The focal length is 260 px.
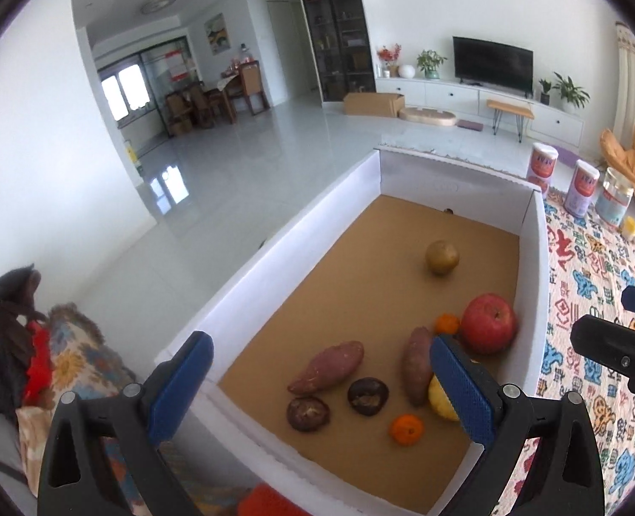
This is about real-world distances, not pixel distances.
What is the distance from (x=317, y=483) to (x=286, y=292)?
251 millimetres

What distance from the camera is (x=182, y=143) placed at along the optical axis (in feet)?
11.130

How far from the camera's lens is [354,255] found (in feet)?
1.304

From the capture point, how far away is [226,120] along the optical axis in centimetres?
375.9

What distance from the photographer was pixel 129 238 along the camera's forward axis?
60.63 inches

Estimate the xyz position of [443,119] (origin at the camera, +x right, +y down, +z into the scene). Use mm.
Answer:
(1229, -1351, 2092)

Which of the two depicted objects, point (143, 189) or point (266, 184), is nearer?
point (266, 184)

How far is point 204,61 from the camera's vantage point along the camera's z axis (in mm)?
3735

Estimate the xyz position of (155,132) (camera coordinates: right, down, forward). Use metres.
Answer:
(-3.224, -2.486, 4.042)

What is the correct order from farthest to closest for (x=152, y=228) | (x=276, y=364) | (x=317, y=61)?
1. (x=317, y=61)
2. (x=152, y=228)
3. (x=276, y=364)

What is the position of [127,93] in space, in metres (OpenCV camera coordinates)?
(-3.575, -3.080, 3.214)

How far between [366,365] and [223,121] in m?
4.518

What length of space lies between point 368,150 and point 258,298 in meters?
1.924

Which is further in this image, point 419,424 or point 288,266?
point 288,266

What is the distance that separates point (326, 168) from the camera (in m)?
1.824

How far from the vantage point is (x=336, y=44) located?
242.2 centimetres

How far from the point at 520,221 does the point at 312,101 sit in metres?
4.030

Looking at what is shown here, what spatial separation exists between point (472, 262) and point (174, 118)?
5352 mm

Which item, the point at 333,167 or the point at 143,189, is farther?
the point at 143,189

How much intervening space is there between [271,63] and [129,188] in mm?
3314

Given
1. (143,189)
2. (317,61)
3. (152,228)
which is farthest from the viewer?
(317,61)

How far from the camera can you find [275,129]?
9.023 feet

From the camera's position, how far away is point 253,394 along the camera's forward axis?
268mm
